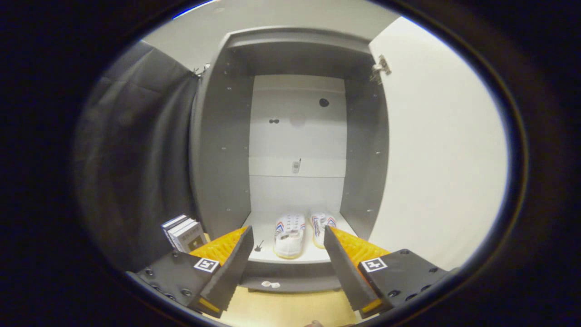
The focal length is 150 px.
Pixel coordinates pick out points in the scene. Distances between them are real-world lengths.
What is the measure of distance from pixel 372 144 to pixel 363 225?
24.5 centimetres

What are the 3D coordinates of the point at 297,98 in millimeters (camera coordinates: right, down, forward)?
(9, -311, 509)

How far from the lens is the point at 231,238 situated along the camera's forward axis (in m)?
0.114

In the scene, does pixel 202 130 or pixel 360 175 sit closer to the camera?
pixel 202 130

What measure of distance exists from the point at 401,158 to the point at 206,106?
0.396 meters

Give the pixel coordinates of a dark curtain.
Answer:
[136,159]

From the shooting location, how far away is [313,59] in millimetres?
362

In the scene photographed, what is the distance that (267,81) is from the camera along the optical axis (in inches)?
19.50

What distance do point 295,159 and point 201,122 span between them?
35.7cm

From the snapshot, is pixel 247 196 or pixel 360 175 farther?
pixel 247 196

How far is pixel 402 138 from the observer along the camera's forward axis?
0.704 ft

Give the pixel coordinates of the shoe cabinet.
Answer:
(222,150)

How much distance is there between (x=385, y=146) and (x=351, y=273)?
0.294 m

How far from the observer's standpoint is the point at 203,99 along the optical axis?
227mm

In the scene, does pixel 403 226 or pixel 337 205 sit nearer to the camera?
pixel 403 226

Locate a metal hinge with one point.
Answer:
(380,67)

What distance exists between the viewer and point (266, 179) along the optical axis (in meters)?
0.541

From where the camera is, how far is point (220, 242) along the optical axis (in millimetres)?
102

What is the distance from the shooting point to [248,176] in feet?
1.745

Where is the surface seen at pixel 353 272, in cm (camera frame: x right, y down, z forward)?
(3.5, 7.2, 6.3)
